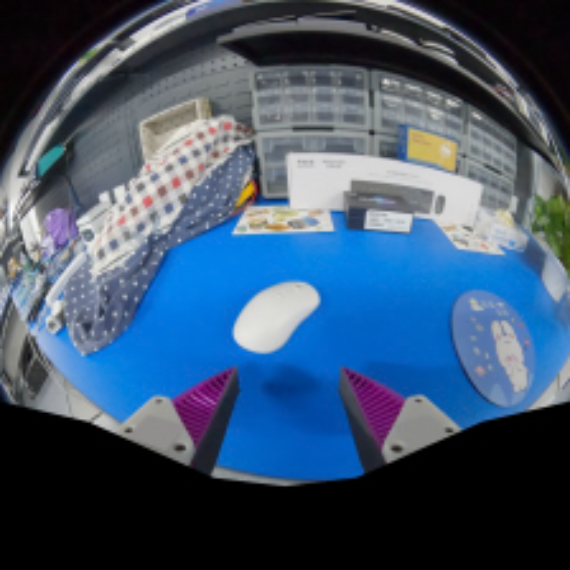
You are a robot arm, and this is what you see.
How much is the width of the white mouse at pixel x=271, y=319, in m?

0.056 metres

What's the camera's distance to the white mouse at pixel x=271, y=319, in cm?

24.2 centimetres

